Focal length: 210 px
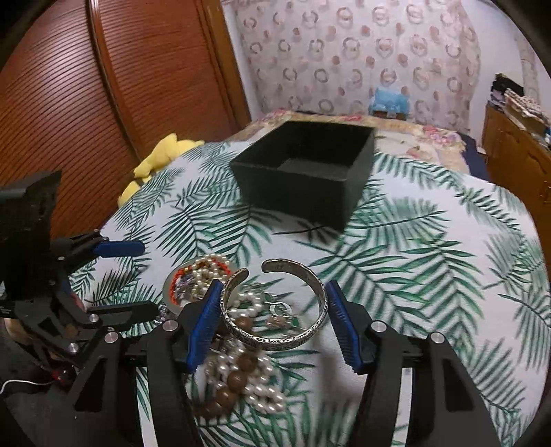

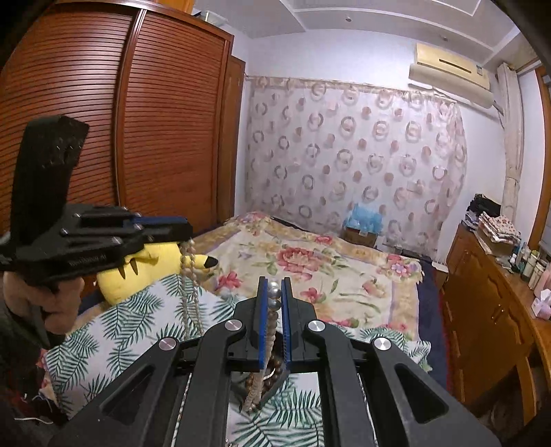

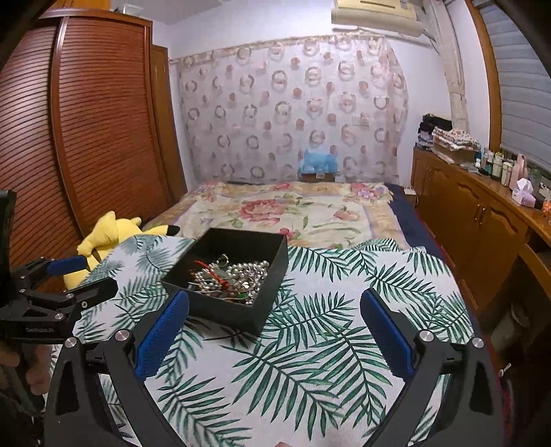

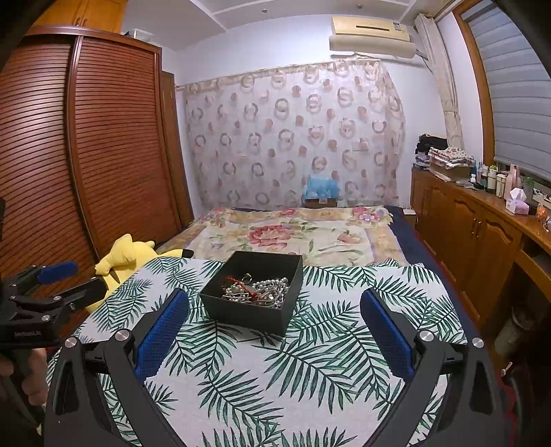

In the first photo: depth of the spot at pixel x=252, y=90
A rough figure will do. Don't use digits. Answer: one hundred ninety-nine centimetres
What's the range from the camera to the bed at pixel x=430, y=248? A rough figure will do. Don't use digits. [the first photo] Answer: fifteen centimetres
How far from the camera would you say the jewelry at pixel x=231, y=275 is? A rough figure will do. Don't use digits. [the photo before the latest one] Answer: twenty-nine centimetres
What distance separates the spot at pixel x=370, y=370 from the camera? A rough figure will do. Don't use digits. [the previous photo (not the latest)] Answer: seventeen centimetres
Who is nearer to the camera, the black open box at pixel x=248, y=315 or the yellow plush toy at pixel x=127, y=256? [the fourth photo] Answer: the black open box
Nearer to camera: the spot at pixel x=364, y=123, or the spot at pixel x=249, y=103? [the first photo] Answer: the spot at pixel x=364, y=123
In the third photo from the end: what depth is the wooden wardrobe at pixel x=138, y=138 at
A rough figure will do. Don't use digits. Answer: eighty centimetres
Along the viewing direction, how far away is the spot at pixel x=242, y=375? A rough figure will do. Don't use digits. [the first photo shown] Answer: ten centimetres
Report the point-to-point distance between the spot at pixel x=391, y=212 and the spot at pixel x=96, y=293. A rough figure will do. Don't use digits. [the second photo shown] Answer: two hundred twenty-seven centimetres
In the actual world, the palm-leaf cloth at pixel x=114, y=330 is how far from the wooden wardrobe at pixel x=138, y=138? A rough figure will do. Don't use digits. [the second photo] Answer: eighty-seven centimetres
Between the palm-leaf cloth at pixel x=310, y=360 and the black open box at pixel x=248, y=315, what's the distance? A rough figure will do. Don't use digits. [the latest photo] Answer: ten centimetres
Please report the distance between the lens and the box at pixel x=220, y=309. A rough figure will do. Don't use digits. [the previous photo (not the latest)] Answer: twenty-one centimetres
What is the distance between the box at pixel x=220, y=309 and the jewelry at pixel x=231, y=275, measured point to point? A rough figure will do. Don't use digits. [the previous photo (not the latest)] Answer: eight centimetres
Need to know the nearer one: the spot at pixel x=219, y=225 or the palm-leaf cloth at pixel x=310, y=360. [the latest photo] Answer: the palm-leaf cloth at pixel x=310, y=360
